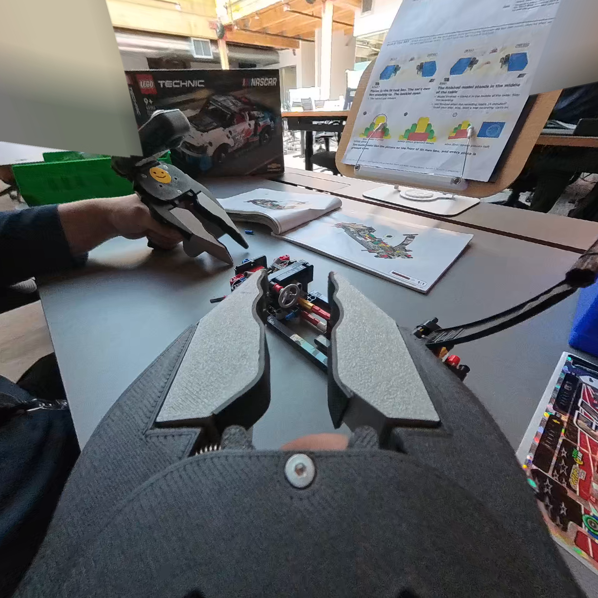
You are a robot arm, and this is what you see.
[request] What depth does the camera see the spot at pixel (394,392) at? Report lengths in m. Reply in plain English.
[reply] It's roughly 0.070 m from the lens.
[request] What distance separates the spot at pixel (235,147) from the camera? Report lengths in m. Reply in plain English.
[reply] 0.794 m from the camera.
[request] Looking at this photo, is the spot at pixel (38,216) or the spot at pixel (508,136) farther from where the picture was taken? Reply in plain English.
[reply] The spot at pixel (508,136) is the more distant one.
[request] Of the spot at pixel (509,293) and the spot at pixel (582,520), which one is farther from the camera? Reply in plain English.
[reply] Farther: the spot at pixel (509,293)
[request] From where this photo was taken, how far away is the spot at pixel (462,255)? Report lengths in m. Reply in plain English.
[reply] 0.366 m from the camera.
